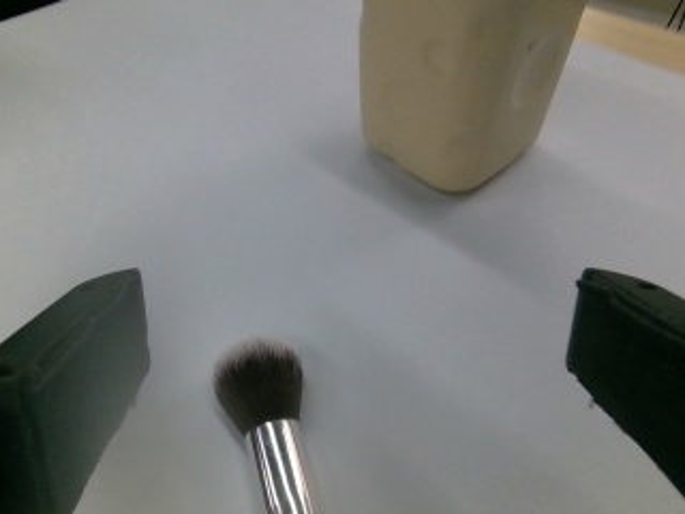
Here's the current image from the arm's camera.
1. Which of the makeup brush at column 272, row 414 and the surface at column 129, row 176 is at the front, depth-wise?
the makeup brush at column 272, row 414
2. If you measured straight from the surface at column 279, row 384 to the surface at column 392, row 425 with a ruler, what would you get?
2 inches
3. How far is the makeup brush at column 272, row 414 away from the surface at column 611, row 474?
5 inches
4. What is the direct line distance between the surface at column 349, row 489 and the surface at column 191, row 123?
10 inches
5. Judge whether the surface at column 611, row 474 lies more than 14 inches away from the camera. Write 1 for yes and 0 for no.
0
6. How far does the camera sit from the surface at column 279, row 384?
7 inches
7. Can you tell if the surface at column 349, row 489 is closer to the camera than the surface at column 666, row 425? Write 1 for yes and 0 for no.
0
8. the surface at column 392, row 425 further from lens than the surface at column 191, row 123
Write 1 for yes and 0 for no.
0
